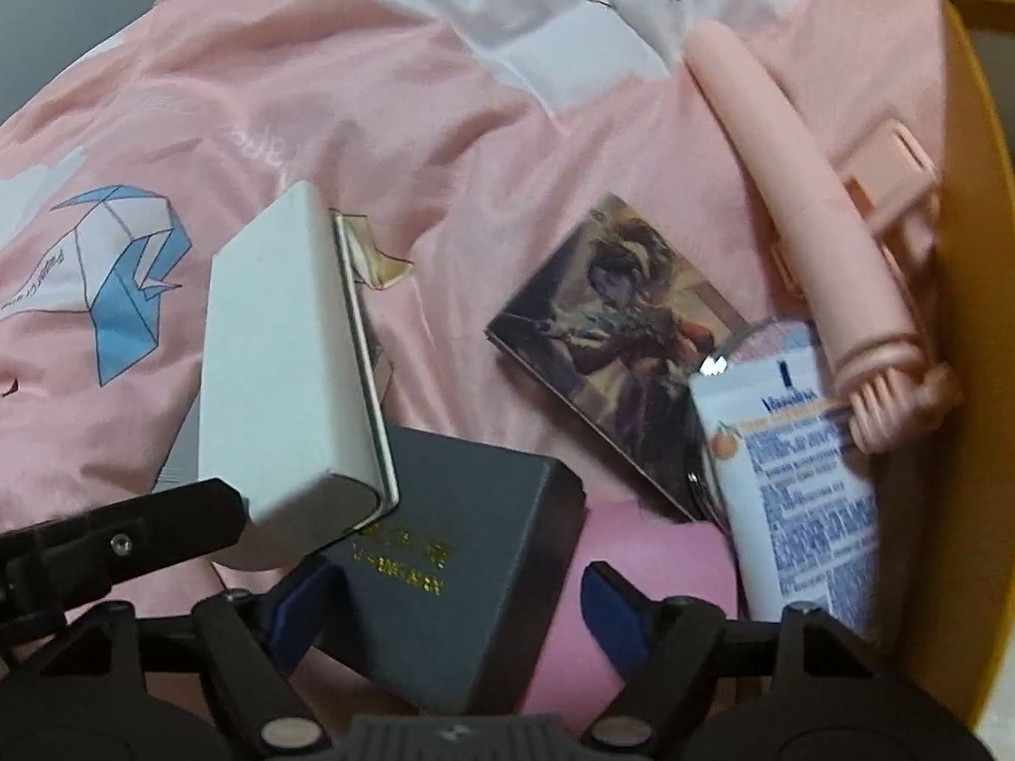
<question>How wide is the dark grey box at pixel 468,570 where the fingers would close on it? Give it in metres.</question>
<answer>0.061 metres</answer>
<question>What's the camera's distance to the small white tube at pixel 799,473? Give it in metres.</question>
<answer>0.133 metres</answer>
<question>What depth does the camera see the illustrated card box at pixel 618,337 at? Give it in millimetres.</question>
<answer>154 millimetres</answer>
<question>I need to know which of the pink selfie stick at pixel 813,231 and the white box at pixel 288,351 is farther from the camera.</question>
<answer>The white box</answer>
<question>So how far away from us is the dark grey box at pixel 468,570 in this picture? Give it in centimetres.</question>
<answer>13.9 centimetres</answer>
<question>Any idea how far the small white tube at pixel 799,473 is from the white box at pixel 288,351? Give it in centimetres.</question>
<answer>15.5 centimetres</answer>
